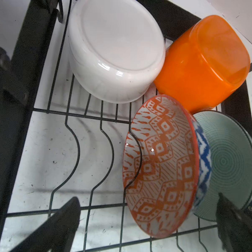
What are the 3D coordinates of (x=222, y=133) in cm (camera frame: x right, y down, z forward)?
(10.8, 0.8, 14.4)

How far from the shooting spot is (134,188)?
166 millimetres

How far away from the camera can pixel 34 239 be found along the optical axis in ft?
0.229

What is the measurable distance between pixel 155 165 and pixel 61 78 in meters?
0.152

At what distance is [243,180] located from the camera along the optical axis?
12.2 centimetres

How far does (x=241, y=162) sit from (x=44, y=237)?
0.532 feet

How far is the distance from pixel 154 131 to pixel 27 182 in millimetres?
141

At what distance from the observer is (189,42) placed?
0.485 ft

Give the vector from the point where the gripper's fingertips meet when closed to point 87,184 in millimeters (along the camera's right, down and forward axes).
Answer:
(-58, 14, 82)

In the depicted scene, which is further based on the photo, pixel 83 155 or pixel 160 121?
pixel 83 155

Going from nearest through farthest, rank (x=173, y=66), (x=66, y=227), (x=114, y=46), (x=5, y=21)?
(x=66, y=227) < (x=114, y=46) < (x=173, y=66) < (x=5, y=21)

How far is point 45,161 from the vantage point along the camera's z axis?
173 millimetres

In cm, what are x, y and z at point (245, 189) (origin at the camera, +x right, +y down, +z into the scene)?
(11.4, 5.7, 11.9)

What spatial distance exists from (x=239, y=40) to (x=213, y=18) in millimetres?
44

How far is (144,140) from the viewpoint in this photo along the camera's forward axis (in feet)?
0.559

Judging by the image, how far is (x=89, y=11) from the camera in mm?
142

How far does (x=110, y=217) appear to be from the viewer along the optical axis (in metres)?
0.175

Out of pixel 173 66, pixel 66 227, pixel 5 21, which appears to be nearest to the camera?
pixel 66 227

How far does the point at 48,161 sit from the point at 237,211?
0.178 m

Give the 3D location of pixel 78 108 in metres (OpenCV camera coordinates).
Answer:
(-0.057, -0.020, 0.189)

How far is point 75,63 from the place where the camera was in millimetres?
153

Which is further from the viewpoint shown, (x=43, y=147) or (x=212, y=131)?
(x=43, y=147)

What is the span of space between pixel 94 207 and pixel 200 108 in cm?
17.5

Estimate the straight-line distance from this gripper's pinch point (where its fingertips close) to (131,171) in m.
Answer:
0.081

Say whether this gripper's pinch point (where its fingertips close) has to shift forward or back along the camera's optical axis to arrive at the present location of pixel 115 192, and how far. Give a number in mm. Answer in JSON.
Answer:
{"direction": "forward", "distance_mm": 87}

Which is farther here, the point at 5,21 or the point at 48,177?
the point at 5,21

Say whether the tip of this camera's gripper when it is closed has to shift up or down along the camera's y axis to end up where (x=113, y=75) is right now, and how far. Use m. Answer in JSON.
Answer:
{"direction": "up", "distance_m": 0.094}
